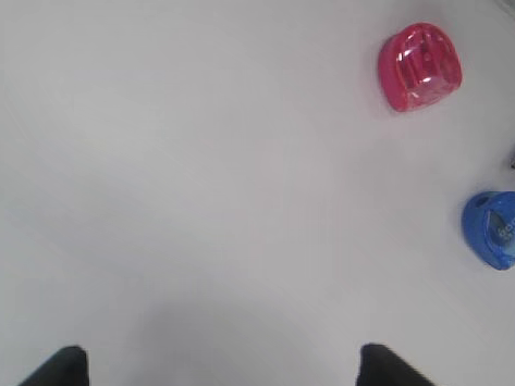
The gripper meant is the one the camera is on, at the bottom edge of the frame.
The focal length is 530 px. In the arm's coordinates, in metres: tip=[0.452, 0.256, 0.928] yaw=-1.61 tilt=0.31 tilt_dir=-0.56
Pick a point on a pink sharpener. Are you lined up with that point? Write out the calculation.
Pink sharpener: pixel (420, 71)
Where the gripper would land: (169, 273)
Error right in the image: about 0.127 m
Error up in the image: about 0.105 m
Image right, in the arm's axes = (cos(yaw), sin(yaw)) = (cos(-1.61), sin(-1.61)) = (-0.039, -0.999)
Image up, in the arm's axes = (-sin(yaw), cos(yaw)) = (0.999, -0.039)
Move = error right * image right + error up * image up = 0.127 * (-0.039, -0.999) + 0.105 * (0.999, -0.039) = (0.100, -0.131) m
Goal = tip + move = (0.452, 0.256) + (0.100, -0.131) = (0.552, 0.125) m
Distance to move = sqrt(0.100^2 + (-0.131)^2) = 0.165 m
Lined up (within 0.02 m)? 0.165 >= 0.02, so no
